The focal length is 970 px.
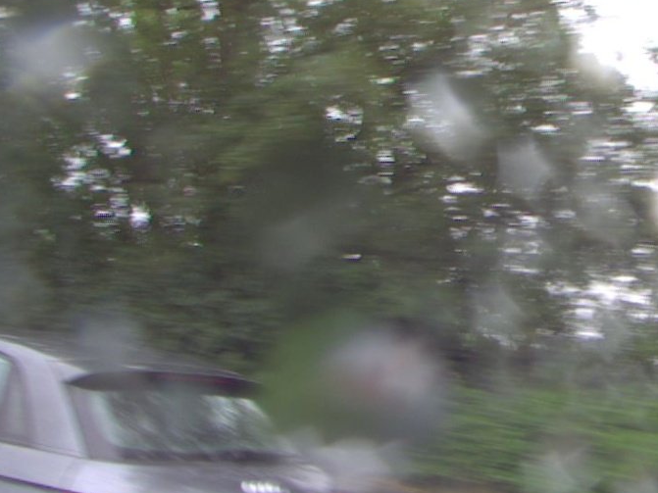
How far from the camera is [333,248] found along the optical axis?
1304 cm

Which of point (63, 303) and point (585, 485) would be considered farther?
point (63, 303)

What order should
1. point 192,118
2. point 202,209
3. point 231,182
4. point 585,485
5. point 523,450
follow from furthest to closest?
point 192,118 → point 202,209 → point 231,182 → point 523,450 → point 585,485

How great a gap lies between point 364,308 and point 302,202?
1.54 metres

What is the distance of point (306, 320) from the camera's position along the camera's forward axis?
12.0 metres

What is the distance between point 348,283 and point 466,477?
2.81 metres

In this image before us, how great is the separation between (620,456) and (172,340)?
6.43m

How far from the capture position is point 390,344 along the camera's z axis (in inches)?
458

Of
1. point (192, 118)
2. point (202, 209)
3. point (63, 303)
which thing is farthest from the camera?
point (63, 303)

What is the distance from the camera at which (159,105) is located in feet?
46.7

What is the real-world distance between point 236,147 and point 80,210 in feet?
9.99

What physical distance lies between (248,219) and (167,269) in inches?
72.9

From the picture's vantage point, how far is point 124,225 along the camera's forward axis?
558 inches

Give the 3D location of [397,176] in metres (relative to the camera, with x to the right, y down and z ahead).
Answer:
(1.19, -1.12, 16.75)

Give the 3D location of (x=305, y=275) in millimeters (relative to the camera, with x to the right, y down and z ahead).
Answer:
(-272, 365, 12630)

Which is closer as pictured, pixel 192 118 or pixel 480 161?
pixel 480 161

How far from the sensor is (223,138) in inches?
487

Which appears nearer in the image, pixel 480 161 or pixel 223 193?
pixel 480 161

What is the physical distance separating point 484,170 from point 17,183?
7.50 m

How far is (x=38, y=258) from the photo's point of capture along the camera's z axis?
585 inches

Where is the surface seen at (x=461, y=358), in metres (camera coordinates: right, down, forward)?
(2.00, 1.62, 14.61)

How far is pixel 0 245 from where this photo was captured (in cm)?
1582

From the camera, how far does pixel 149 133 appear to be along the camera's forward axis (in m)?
13.9
